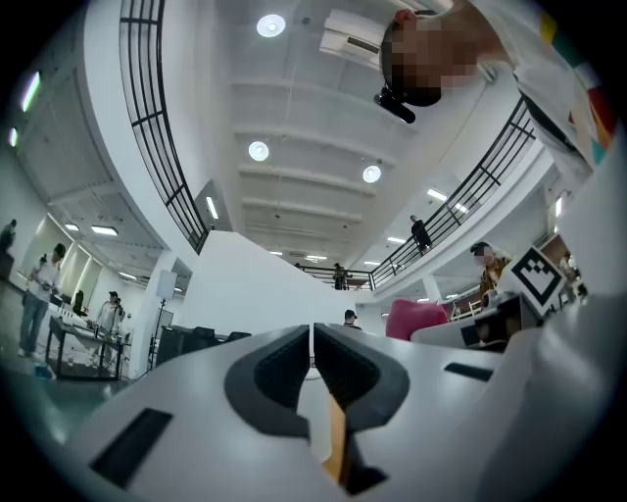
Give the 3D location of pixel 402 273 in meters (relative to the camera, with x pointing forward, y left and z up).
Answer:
(4.428, -2.932, -0.723)

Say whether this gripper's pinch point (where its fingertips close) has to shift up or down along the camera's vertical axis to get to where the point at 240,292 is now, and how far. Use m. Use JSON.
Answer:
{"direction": "down", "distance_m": 0.894}

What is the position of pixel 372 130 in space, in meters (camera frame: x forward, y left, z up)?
(3.918, -1.977, 4.001)

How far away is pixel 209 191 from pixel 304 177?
11.788ft

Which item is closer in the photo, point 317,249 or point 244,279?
point 244,279

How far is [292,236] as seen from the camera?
8.16m

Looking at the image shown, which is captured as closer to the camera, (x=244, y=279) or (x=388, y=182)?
(x=244, y=279)

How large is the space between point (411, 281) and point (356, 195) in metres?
4.23

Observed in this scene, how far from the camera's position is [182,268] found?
2796 millimetres

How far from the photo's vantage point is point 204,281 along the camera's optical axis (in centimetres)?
295.7

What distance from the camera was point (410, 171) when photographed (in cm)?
429.0

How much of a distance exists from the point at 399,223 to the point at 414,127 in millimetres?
4158

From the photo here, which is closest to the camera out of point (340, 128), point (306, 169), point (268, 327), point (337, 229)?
point (268, 327)

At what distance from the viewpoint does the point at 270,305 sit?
3.17 meters

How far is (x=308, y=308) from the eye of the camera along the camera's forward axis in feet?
11.08

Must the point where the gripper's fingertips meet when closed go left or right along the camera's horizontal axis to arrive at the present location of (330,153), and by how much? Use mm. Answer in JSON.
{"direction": "right", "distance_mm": 616}

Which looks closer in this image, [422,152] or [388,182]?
[422,152]

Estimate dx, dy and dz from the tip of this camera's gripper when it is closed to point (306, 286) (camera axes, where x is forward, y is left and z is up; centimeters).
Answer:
(353.5, 18.5, -84.2)

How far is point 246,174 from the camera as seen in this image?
5.17 metres

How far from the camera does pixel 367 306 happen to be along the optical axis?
21.890ft

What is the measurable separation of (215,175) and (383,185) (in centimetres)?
628.1

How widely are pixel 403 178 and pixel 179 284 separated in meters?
8.80

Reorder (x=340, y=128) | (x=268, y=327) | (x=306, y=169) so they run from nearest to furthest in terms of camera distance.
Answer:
(x=268, y=327)
(x=340, y=128)
(x=306, y=169)

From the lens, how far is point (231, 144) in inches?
151.64

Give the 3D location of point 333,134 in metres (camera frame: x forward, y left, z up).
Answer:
(4.103, -0.669, 3.827)

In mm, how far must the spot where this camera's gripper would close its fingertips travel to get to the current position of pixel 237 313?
3461

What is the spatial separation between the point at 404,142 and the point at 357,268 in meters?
7.70
